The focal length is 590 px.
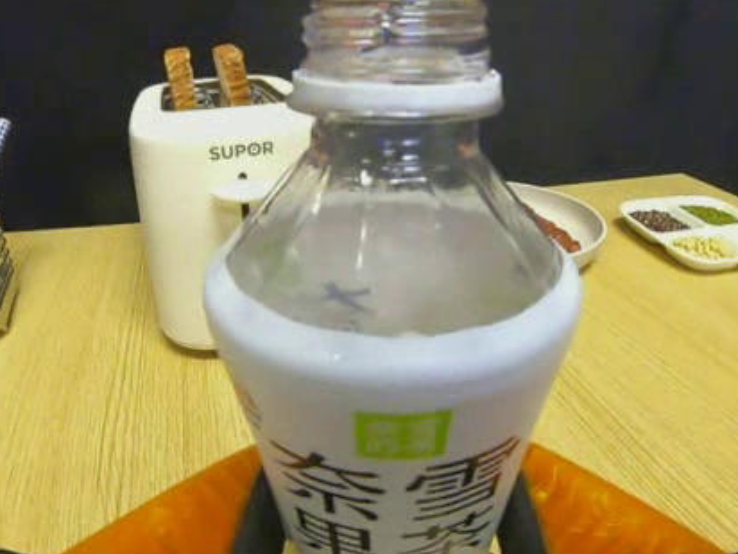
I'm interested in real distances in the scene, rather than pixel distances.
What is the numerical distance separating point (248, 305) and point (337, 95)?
1.40 inches

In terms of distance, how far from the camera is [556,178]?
73.4cm

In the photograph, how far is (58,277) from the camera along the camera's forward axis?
0.396 m

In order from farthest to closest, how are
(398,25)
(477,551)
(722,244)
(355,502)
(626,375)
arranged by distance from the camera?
(722,244) → (626,375) → (477,551) → (355,502) → (398,25)

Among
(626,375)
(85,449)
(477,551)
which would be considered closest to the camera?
(477,551)

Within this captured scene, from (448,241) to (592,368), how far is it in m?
0.297

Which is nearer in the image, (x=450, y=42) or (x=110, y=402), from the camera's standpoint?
(x=450, y=42)

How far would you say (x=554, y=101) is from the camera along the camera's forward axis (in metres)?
0.675

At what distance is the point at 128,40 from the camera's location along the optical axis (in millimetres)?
494

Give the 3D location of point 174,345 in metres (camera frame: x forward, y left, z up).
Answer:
(0.342, 0.117, -0.050)

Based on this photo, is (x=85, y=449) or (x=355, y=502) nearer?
(x=355, y=502)

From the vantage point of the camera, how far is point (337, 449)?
85 mm

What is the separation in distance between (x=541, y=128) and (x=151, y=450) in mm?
615

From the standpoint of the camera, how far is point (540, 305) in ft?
0.268

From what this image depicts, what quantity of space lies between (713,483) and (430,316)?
0.896 feet

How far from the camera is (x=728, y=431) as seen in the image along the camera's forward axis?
28.4cm

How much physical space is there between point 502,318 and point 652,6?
0.797m

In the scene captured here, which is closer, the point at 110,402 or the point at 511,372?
the point at 511,372

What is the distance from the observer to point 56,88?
19.52 inches

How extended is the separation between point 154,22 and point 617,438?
0.552 metres

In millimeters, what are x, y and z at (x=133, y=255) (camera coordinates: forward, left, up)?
(431, 183, 15)

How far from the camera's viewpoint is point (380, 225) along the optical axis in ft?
0.263

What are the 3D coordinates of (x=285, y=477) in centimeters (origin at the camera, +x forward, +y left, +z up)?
(10.1, 1.5, -4.2)
